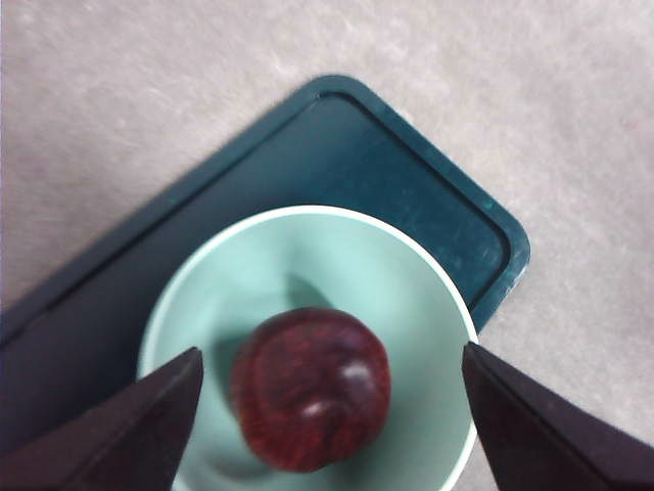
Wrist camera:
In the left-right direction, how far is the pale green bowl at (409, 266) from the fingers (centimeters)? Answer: 3.0cm right.
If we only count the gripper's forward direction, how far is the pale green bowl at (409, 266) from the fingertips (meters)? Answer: About 0.075m along the axis.
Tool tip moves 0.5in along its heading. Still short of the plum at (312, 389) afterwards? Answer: Yes
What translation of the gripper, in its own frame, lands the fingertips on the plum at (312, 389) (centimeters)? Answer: Go 0.9cm left, 3.2cm down and 2.8cm forward.
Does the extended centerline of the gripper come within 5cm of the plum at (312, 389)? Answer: Yes
